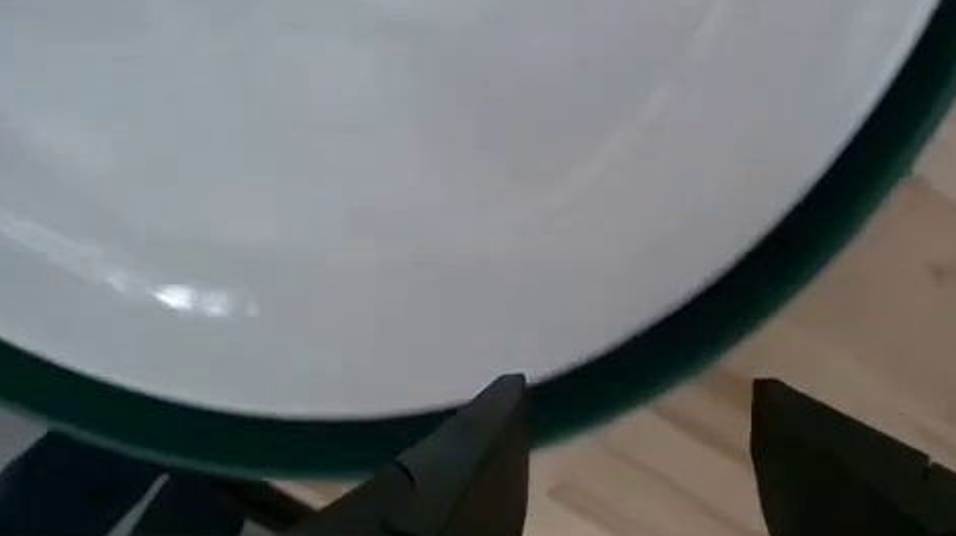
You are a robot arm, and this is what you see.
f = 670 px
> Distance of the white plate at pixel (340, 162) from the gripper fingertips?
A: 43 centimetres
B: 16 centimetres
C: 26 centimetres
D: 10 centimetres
D
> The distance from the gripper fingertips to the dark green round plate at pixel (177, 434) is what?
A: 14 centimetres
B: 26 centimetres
A
